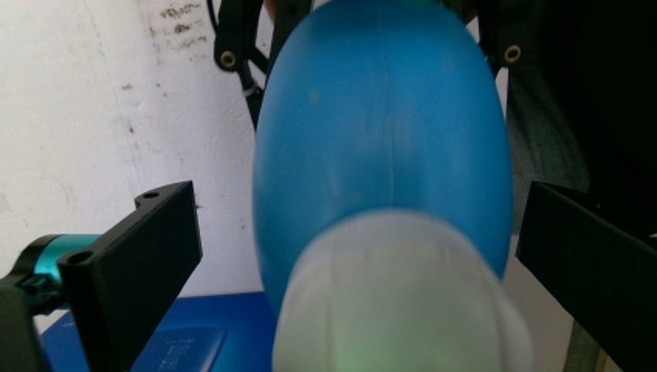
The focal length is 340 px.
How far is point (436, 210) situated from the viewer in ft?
0.20

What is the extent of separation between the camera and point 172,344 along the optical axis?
0.24 m

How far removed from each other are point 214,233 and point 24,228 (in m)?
0.16

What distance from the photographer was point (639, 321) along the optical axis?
6.5cm

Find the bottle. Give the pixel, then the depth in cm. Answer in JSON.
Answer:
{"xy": [383, 155], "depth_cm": 6.6}

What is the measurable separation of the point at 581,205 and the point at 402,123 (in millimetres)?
52

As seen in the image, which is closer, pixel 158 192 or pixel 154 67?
pixel 158 192

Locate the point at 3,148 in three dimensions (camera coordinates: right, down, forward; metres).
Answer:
(-0.251, -0.030, 0.259)

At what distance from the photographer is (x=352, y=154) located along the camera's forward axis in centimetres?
7.8

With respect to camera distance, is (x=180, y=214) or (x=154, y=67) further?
(x=154, y=67)

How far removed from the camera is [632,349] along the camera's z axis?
0.07 metres

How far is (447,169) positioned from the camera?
63 millimetres

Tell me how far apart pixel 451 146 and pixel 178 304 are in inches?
11.71

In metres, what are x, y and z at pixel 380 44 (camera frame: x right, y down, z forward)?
(0.010, -0.028, 0.066)

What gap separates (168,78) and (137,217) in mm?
209

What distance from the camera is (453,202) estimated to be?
0.06 metres

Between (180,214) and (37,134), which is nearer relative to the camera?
(180,214)

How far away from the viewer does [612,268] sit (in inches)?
2.77
